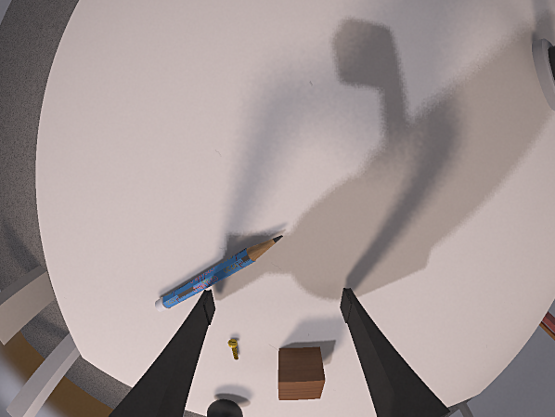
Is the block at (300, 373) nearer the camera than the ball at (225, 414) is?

yes

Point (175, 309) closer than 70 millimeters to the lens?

no

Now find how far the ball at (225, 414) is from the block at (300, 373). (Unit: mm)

approximately 127 millimeters

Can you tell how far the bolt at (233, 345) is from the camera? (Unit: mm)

approximately 147 millimeters

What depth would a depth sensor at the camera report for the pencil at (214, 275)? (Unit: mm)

approximately 127 millimeters

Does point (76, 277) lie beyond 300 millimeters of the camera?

no

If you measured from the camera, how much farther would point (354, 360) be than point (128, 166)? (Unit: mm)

approximately 42 millimeters

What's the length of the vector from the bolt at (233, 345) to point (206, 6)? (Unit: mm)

approximately 241 millimeters

